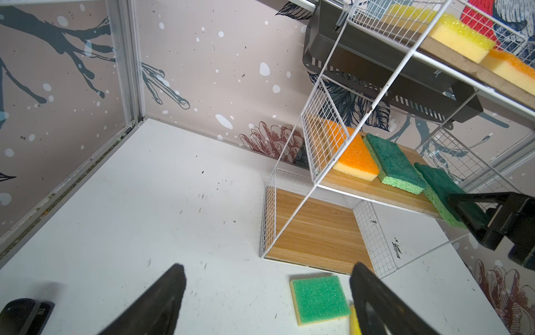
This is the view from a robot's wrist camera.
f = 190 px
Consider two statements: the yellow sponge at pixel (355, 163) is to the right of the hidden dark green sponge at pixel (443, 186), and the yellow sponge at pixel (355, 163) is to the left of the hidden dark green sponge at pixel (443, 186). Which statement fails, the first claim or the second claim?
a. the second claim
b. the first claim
b.
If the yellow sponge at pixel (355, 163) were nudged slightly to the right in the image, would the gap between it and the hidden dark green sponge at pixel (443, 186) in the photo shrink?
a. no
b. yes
b.
